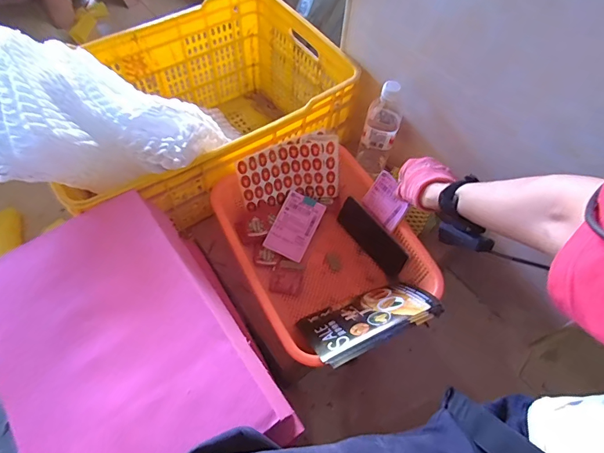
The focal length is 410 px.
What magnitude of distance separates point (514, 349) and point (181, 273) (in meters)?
0.697

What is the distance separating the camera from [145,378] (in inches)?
19.02

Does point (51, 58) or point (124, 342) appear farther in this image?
point (51, 58)

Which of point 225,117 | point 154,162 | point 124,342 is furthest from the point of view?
point 225,117

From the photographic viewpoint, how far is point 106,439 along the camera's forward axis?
17.53 inches

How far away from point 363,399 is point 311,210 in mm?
553

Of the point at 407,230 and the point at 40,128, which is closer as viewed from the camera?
the point at 40,128

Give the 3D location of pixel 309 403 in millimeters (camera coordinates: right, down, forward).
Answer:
(14, 317, 732)

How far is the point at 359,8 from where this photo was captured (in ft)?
2.364

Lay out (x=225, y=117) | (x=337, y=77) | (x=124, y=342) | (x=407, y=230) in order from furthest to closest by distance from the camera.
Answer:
(x=225, y=117)
(x=337, y=77)
(x=407, y=230)
(x=124, y=342)

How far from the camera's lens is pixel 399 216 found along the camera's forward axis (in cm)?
70.5

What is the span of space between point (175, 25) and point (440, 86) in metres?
0.580

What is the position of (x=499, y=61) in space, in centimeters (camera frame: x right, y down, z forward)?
(27.1, -22.7, 56.7)

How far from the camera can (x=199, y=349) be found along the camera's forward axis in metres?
0.504

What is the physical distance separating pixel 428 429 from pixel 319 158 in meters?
0.488

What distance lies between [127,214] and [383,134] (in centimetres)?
45.7

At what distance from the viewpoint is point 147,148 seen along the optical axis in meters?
0.626

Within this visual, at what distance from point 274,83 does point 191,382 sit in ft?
2.634

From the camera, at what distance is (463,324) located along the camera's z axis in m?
0.907

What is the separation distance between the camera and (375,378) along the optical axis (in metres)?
1.037

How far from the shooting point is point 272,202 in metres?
0.800

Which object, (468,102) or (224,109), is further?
(224,109)

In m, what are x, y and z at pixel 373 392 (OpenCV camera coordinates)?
(0.180, 0.422, 1.039)
